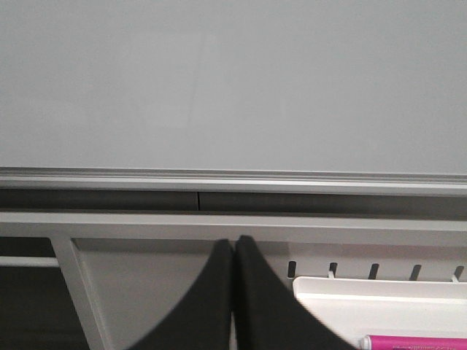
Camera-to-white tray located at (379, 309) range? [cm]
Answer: 37cm.
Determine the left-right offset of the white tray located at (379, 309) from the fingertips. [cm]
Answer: 15cm to the right.
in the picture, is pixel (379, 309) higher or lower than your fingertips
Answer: Lower.
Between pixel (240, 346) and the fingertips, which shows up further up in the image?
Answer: The fingertips.
